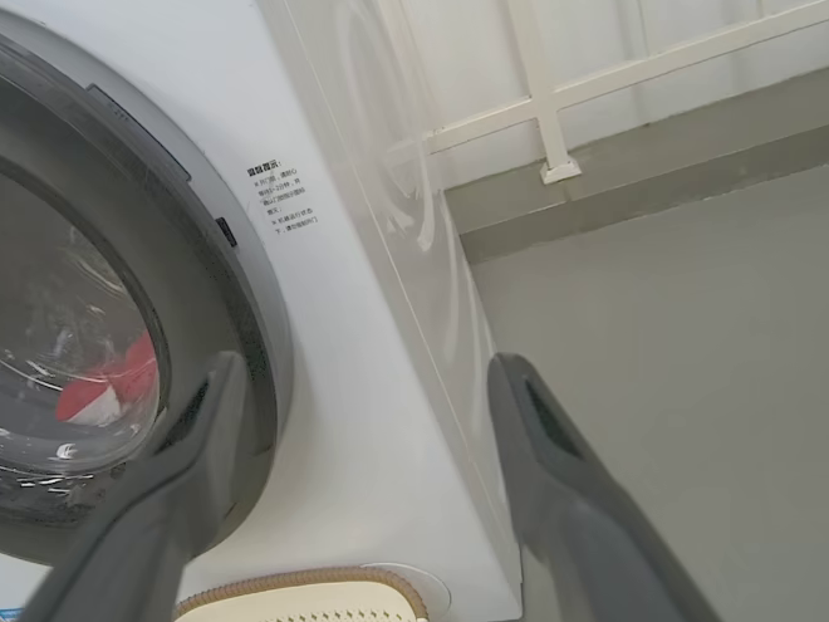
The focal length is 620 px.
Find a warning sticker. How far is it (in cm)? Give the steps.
Position in the image: (276, 181)
Edge pixels: (269, 161), (296, 230)
Span in pixels = sqrt((296 - 269)^2 + (230 - 161)^2) = 74 px
Physical span ≈ 4.5 cm
Distance = focal length * physical span / span in pixels = 620 * 4.5 / 74 = 37.7 cm
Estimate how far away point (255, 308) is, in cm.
36.7
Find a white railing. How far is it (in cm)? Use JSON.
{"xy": [550, 97], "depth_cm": 118.5}
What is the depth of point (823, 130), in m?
1.01
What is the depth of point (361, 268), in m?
0.40
